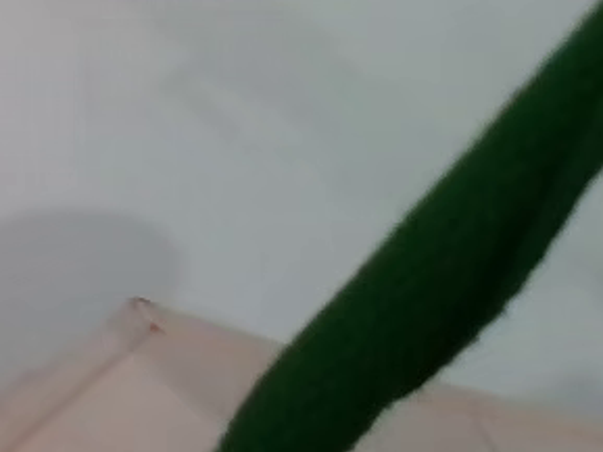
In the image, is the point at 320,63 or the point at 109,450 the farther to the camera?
the point at 320,63

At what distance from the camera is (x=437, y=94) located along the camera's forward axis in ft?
1.727

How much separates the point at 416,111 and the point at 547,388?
16.1 cm

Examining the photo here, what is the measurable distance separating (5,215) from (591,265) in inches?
8.12

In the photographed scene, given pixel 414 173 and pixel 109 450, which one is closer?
pixel 109 450

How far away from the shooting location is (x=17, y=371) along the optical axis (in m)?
0.391

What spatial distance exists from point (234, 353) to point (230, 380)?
0.040 ft

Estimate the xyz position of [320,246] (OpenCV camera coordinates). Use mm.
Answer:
(7, 7, 444)

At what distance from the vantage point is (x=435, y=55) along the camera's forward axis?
1.809 feet

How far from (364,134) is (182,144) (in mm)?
72

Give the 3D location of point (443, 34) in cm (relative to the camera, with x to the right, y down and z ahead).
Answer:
(6.4, -8.7, 56.7)

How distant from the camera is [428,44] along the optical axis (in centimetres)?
55.9

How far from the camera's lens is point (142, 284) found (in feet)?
1.397

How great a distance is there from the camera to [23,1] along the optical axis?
1.874ft

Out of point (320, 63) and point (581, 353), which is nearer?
point (581, 353)

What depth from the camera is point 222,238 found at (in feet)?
1.463

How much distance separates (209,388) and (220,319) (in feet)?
0.107

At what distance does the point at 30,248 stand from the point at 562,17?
11.07 inches

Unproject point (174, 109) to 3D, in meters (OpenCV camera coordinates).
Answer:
(-0.051, -0.047, 0.510)

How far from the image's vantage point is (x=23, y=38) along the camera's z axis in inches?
21.53

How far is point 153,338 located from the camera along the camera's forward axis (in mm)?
403
